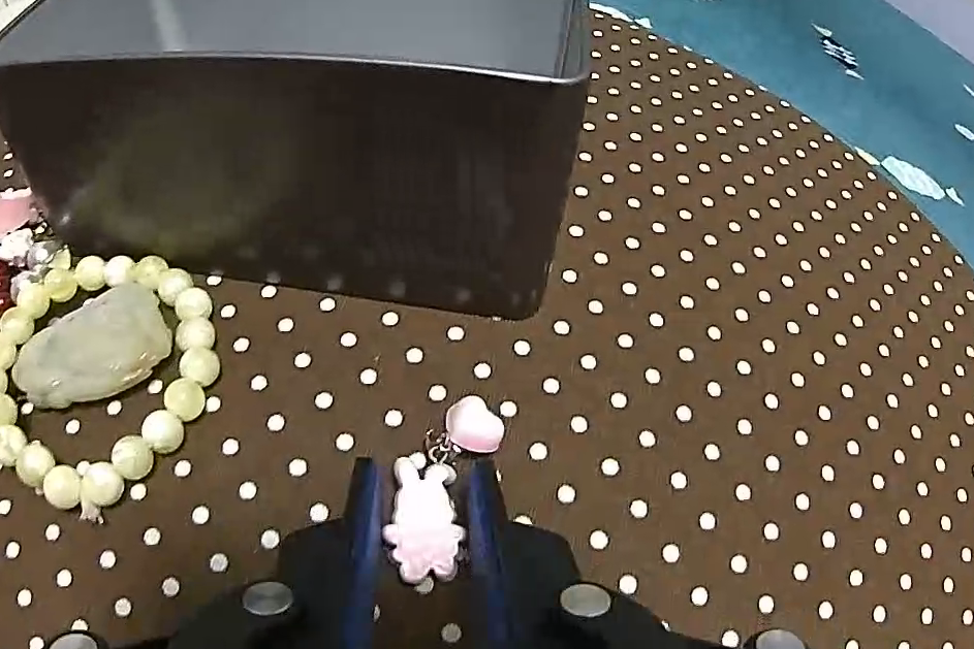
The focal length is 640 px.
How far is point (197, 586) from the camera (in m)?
0.117
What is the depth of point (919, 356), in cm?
14.9
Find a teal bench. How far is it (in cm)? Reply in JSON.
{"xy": [939, 145], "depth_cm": 68.1}
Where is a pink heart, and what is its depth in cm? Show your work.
Location: (474, 424)
Edges: (451, 406), (496, 451)
Size in pixels = √((496 − 451)² + (451 − 406)²) = 64 px
Physical size ≈ 1.3 cm
Depth = focal length × physical size ÷ size in pixels = 640 × 1.3 ÷ 64 = 13.0 cm
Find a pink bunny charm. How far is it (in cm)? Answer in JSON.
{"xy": [422, 522], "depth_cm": 11.7}
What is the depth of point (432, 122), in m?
0.115
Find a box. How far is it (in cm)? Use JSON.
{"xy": [299, 176], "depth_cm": 13.2}
